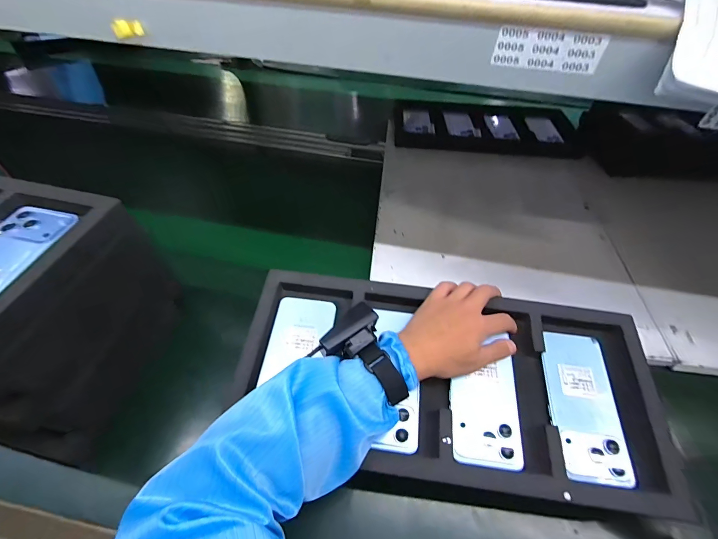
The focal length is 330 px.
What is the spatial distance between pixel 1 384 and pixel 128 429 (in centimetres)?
17.5

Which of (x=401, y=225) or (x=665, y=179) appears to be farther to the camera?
(x=665, y=179)

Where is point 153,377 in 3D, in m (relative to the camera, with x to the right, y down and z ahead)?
(-0.277, 0.145, 0.451)

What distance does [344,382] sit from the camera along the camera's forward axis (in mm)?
325

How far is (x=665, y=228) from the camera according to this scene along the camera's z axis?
82.9 centimetres

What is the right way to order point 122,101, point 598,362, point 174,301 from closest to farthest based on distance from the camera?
point 598,362 < point 174,301 < point 122,101

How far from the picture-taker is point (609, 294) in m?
0.548

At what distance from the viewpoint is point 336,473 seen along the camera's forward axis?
309 millimetres

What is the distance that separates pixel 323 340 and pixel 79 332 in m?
0.276

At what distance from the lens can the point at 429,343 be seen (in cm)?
37.0

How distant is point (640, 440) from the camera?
35.9 centimetres

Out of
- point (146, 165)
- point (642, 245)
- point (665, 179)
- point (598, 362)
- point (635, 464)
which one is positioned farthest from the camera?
point (146, 165)

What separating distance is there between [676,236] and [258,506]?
41.35 inches

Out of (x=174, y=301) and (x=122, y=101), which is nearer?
(x=174, y=301)

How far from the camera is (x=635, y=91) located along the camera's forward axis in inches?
11.76

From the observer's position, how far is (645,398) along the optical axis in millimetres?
372

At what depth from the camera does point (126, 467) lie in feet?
1.390

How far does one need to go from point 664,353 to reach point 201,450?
2.029 feet

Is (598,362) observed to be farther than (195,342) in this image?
No

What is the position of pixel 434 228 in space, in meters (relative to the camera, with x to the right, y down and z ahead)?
(0.151, -0.082, 0.669)

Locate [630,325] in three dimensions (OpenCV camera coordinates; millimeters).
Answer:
(341, 70, 420)

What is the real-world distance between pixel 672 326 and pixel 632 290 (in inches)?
2.91

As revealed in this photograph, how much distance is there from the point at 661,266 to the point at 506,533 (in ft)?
2.735
